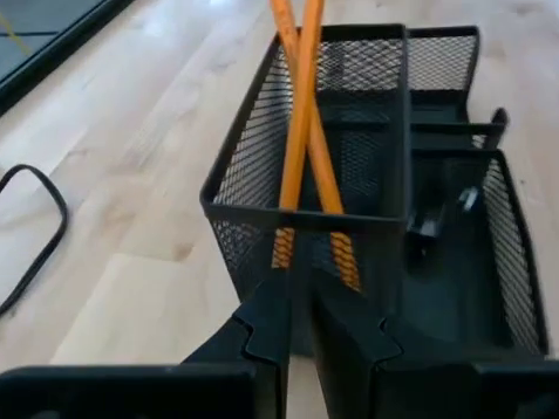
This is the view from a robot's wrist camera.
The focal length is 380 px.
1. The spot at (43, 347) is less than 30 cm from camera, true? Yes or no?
Yes
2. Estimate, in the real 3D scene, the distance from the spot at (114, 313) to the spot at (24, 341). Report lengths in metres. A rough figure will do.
It comes to 0.05 m.
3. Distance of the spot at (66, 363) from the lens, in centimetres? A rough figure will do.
Close to 18 cm.
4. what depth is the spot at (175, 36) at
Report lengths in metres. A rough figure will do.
Roughly 0.42 m.
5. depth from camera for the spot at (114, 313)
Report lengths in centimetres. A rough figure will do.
Approximately 20 cm.
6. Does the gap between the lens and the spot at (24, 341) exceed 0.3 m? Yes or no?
No
